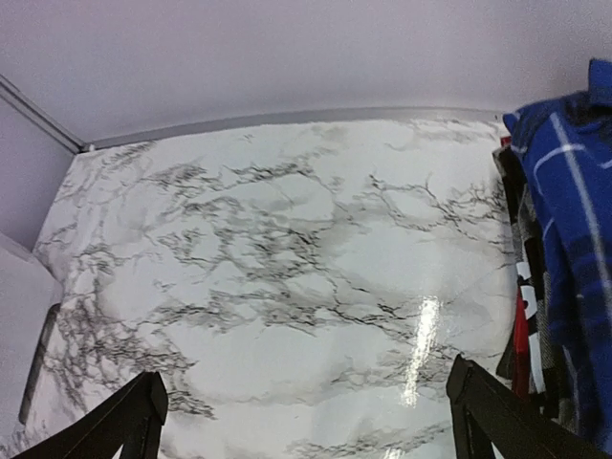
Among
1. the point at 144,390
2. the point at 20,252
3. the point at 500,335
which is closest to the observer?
the point at 144,390

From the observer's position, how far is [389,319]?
0.790 ft

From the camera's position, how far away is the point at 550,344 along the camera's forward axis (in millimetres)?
130

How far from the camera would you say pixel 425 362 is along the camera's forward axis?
0.216 meters

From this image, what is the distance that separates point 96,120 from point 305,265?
1.674ft

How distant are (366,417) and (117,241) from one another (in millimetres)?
378

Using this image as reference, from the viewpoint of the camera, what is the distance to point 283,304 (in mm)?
279

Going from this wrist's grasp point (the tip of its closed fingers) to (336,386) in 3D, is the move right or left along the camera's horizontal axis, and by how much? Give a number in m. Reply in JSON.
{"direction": "right", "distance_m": 0.028}

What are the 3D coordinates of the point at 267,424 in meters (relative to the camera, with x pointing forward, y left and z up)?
(0.237, 0.025, -0.162)

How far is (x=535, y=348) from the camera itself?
142 mm

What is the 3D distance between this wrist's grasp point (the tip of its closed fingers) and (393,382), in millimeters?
156

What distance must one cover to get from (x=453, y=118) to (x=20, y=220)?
78.7cm

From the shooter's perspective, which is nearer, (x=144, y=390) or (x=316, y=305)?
(x=144, y=390)

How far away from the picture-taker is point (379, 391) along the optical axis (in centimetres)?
22.0

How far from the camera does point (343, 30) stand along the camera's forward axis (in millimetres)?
262

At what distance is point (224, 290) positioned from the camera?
1.012ft

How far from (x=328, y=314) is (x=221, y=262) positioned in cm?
12.5

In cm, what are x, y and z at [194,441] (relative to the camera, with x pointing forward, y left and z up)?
(25.0, 9.6, -19.8)

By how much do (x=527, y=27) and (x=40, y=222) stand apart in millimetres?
853

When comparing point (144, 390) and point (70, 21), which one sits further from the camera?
point (70, 21)

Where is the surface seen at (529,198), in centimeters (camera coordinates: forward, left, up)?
(17.0, -14.4, 1.8)

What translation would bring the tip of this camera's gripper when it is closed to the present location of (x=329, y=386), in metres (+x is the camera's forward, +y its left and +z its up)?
(0.141, -0.023, -0.072)

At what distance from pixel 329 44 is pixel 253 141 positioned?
0.488 feet

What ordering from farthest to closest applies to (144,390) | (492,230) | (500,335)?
(492,230)
(500,335)
(144,390)

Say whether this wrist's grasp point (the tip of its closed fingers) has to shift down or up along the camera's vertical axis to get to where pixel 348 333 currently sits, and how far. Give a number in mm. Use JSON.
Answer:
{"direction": "down", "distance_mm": 32}

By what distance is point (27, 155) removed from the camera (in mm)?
538

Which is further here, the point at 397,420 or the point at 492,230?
the point at 492,230
